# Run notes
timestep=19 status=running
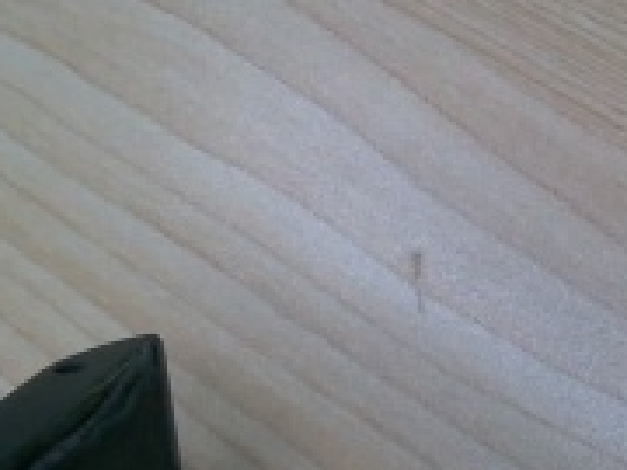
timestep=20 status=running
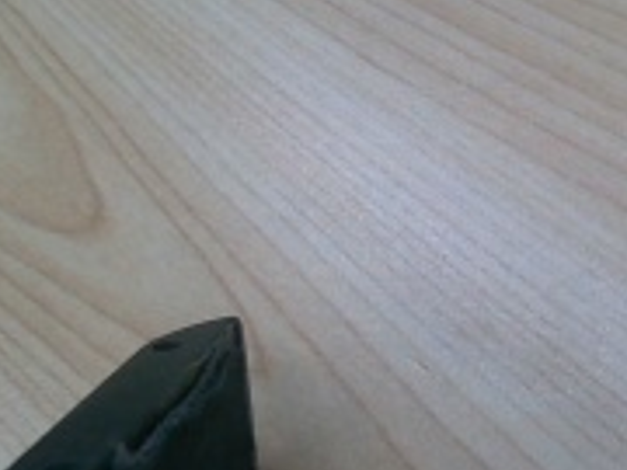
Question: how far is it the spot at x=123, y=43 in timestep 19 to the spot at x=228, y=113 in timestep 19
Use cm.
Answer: approximately 2.6 cm

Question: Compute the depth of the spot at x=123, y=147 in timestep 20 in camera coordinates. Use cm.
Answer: approximately 14.5 cm

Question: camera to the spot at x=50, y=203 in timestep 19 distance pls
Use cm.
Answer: approximately 12.9 cm

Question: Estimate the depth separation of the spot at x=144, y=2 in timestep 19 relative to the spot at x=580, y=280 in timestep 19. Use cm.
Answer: approximately 4.6 cm

